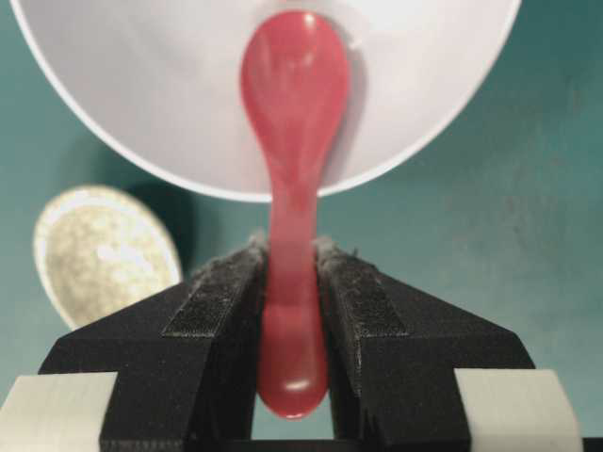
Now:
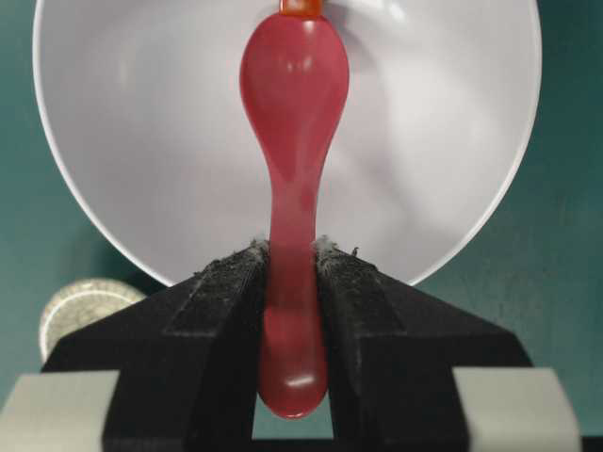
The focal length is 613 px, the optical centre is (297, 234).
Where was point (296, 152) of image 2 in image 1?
moved
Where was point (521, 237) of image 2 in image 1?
[529, 125]
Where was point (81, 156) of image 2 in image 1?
[58, 39]
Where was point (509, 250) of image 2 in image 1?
[516, 140]
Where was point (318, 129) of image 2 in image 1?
moved
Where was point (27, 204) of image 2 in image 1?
[17, 119]
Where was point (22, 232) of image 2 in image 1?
[14, 148]
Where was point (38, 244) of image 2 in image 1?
[31, 160]
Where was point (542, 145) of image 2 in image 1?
[548, 21]
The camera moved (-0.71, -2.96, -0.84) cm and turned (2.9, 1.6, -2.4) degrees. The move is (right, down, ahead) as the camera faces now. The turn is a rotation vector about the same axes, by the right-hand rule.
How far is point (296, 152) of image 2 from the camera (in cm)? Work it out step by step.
Match in image 1: it moved, so can't triangulate
Estimated depth ≈ 17.3 cm
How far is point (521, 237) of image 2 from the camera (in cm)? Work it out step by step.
Match in image 1: (529, 125)
Lens distortion: small
Corrected for the turn = (529, 125) rotated by (-2.9, -1.6, 2.4) degrees = (512, 167)
Shift in y = 167 − 237 = -70 px
Pixels from centre = 167 − 234 = -67 px
Depth = (focal length × move down − pixels from centre × move ahead) ÷ shift = (613 × (-2.96) − (-67) × (-0.84)) ÷ (-70) = (-1814.48 − 56.28) ÷ (-70) = -1870.76 ÷ (-70) = 26.7 cm
